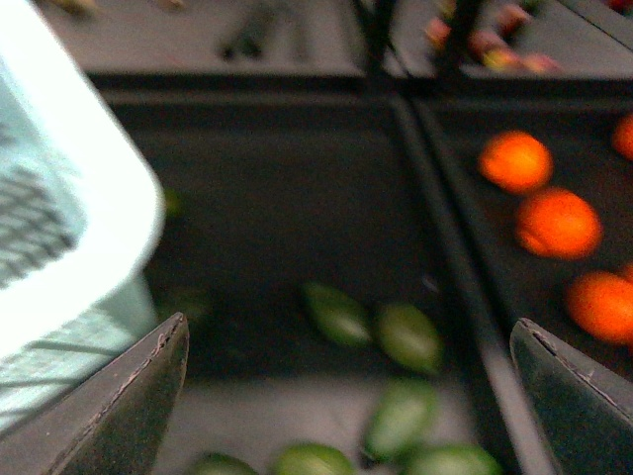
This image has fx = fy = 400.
1. Would the gripper have to move left or right to meet the basket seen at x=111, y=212?
Confirmed: left.
2. Tell me the distance from the viewpoint to the basket. Measure in centimeters. Round it.
About 16 cm.
